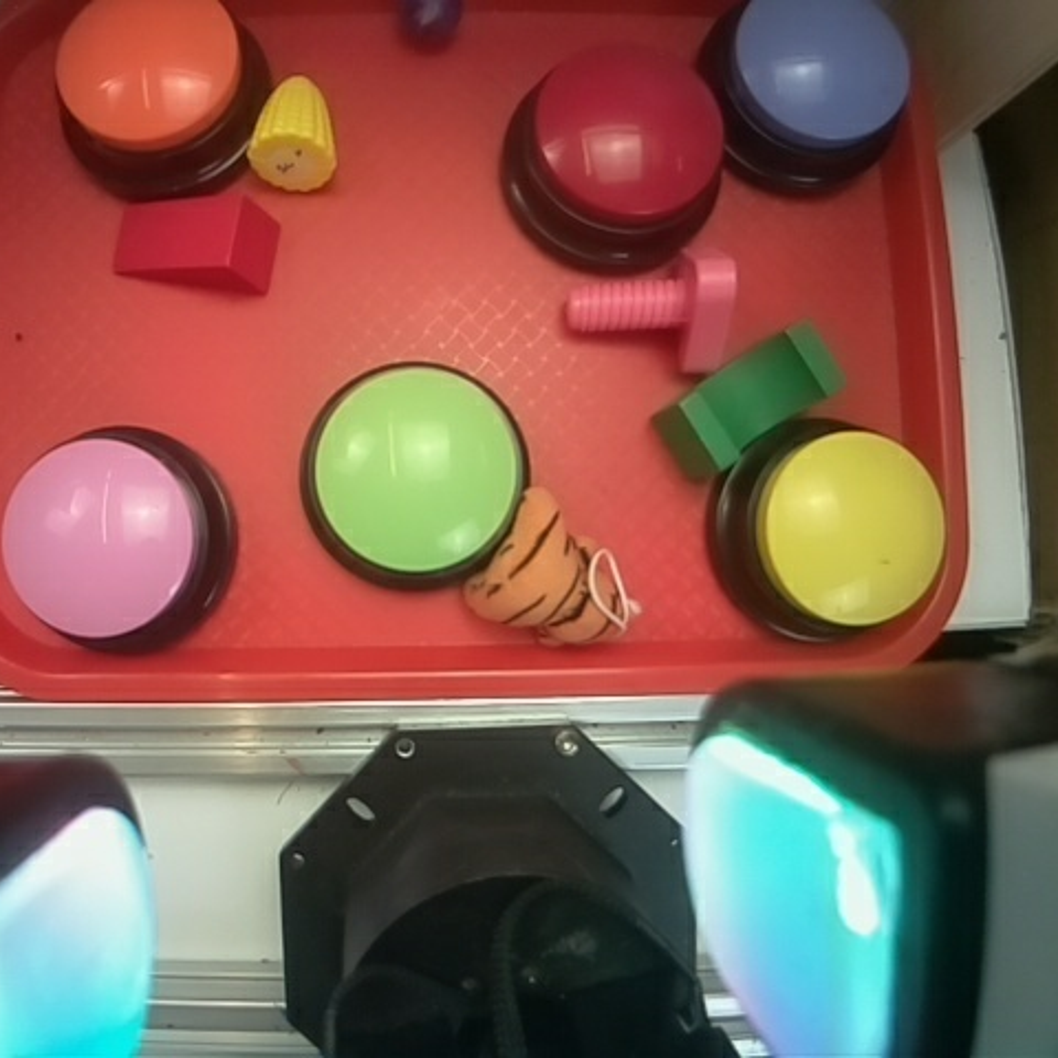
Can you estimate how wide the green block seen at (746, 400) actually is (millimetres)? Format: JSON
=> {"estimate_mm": 30}
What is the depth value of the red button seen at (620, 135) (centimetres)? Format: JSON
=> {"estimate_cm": 25.8}
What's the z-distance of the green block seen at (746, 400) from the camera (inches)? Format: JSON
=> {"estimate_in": 11.0}
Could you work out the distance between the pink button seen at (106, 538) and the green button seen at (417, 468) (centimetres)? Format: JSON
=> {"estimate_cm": 11.3}
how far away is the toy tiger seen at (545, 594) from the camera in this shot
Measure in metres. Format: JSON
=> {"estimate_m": 0.257}
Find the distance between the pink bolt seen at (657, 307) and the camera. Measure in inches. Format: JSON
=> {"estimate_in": 10.7}
